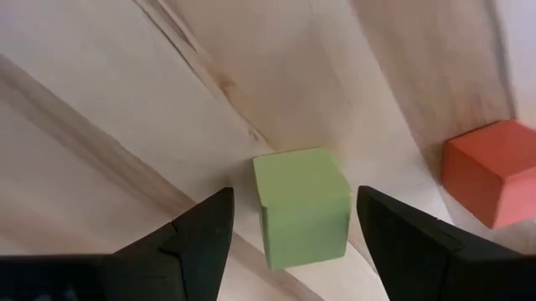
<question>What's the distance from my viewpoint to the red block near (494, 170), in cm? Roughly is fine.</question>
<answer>10 centimeters</answer>
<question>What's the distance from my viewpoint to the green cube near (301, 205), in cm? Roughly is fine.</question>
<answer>8 centimeters</answer>
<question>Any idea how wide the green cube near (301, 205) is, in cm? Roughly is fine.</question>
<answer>3 centimeters</answer>
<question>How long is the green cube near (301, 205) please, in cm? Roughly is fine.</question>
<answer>4 centimeters</answer>
